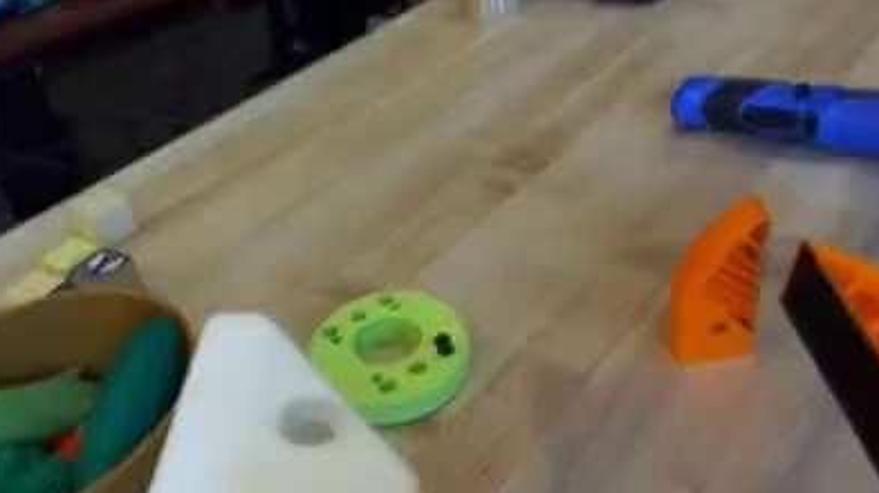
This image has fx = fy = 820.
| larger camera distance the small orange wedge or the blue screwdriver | The blue screwdriver |
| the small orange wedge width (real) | 0.042 m |
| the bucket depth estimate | 0.364 m |
